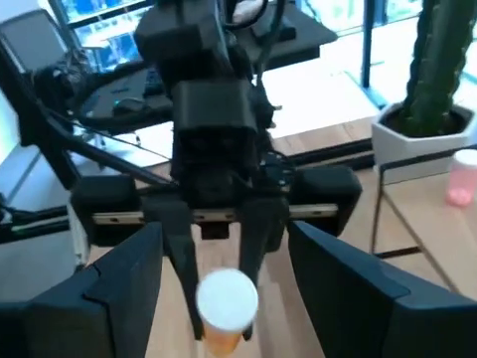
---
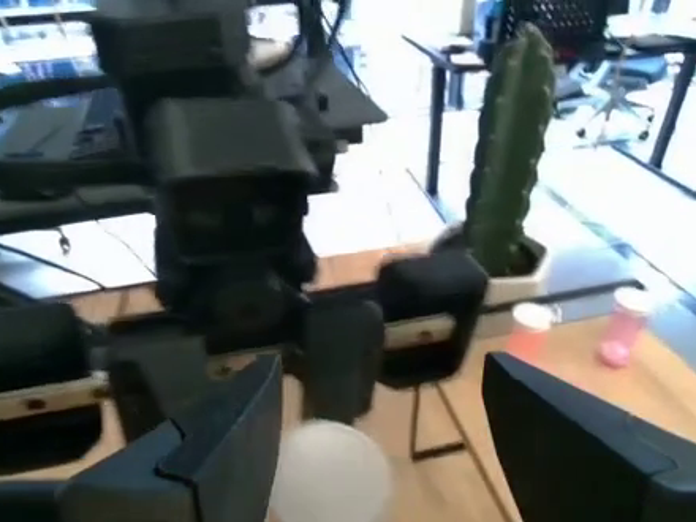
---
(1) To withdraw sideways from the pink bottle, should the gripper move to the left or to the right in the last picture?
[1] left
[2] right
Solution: 1
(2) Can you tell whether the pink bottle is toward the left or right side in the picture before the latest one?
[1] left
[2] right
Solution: 2
